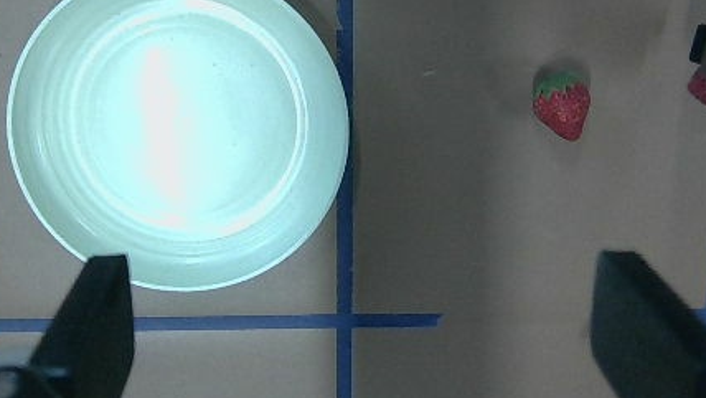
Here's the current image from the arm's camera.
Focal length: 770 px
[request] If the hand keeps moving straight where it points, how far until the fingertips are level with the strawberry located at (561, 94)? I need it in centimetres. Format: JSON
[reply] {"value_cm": 28.4}
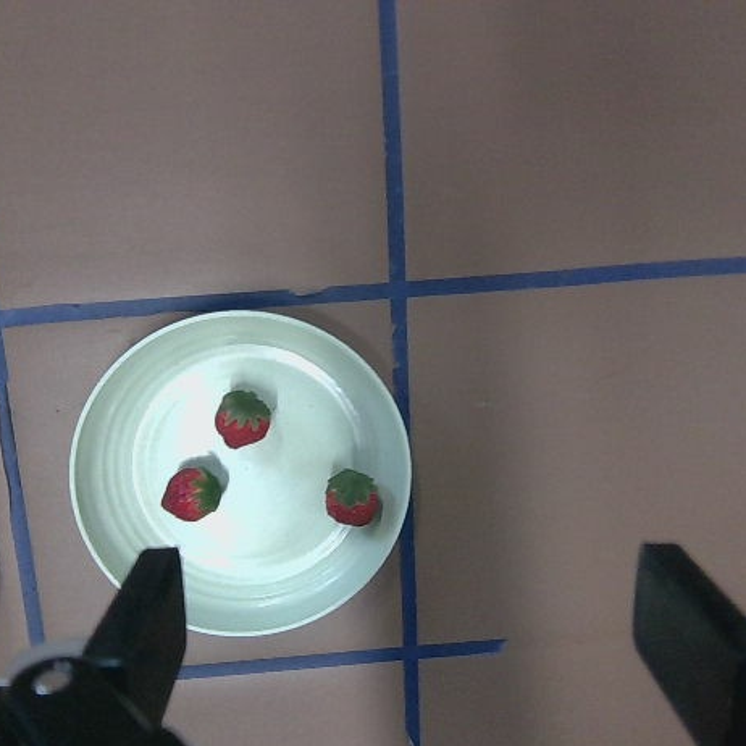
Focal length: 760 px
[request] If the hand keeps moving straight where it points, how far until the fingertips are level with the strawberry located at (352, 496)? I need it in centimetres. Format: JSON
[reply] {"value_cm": 26.9}
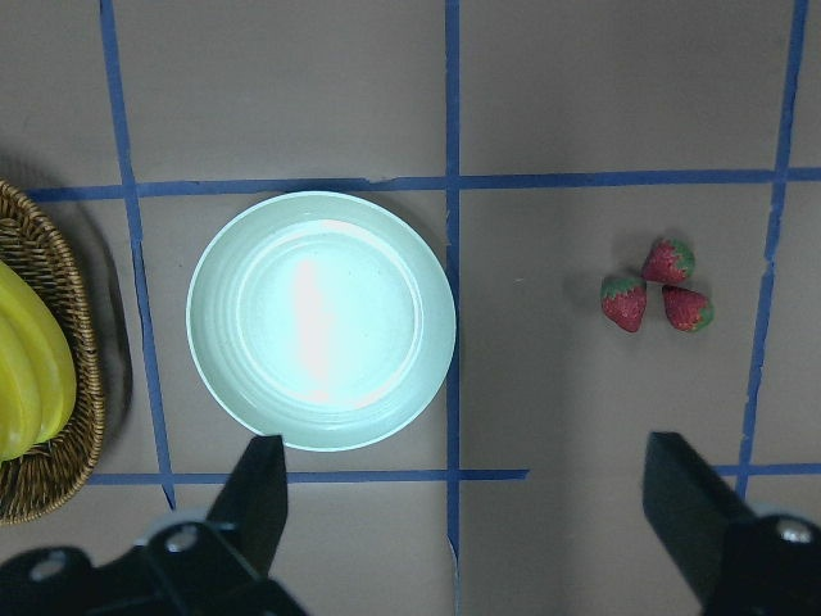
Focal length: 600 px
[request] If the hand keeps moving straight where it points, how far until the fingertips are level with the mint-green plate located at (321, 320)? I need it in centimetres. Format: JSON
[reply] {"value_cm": 29.7}
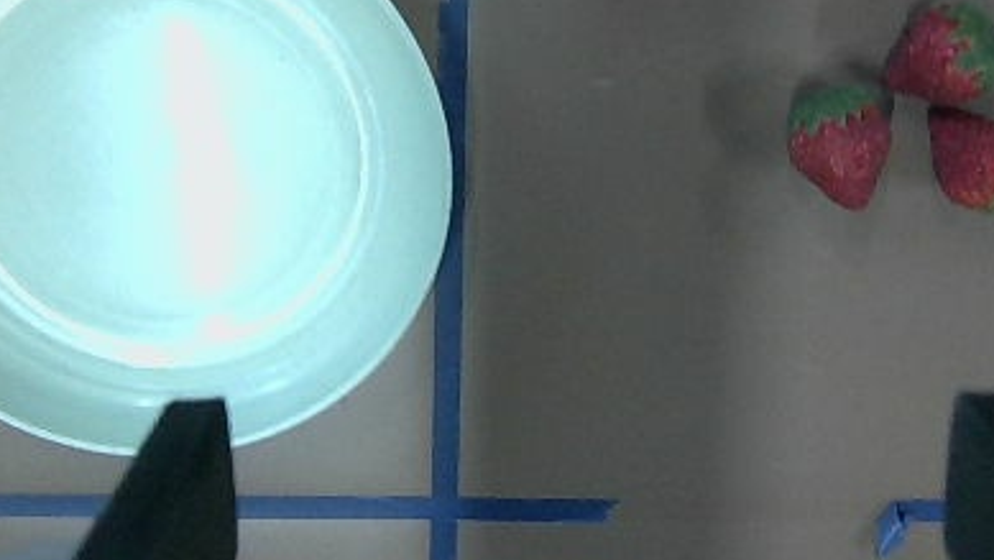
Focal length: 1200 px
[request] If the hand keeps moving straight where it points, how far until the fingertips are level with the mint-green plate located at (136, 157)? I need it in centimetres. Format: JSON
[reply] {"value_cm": 23.7}
